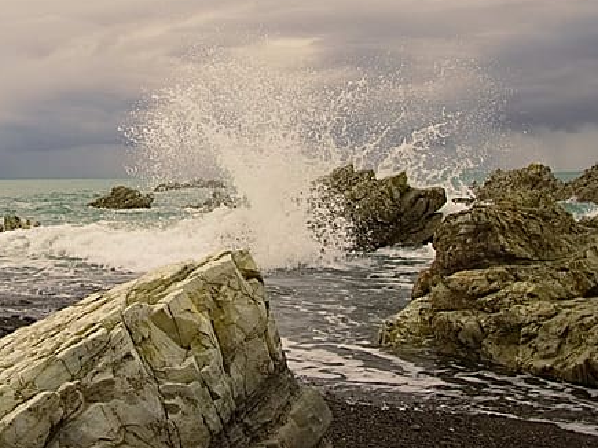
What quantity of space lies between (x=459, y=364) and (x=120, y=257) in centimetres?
1679

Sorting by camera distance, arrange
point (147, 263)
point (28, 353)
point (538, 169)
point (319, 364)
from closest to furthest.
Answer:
point (28, 353)
point (319, 364)
point (147, 263)
point (538, 169)

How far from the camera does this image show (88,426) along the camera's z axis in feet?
15.7

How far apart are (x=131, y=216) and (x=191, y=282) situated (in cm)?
4889

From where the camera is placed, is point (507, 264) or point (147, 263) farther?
point (147, 263)

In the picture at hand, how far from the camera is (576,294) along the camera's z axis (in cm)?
1242

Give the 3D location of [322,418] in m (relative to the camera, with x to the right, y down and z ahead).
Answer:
(0.17, 1.59, 6.12)

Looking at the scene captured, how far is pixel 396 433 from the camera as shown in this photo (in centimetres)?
791

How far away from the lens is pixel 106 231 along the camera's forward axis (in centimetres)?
3154

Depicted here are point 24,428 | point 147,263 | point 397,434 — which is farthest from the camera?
point 147,263

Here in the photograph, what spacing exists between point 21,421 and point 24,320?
10.4m

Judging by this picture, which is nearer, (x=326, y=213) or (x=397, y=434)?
(x=397, y=434)

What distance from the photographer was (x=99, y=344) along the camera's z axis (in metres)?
5.04

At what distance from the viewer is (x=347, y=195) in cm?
3124

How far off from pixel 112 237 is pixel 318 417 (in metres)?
24.6

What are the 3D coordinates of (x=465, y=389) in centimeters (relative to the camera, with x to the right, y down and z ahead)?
(214, 217, 1011)

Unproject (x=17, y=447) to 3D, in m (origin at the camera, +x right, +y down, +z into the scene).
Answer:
(-1.78, 1.42, 4.49)

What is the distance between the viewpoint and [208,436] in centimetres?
532

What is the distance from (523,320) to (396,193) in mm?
20293

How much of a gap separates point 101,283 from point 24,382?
15738 mm

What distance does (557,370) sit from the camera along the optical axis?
10.6m

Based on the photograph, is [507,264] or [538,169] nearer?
[507,264]

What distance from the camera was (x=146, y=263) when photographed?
2495 centimetres
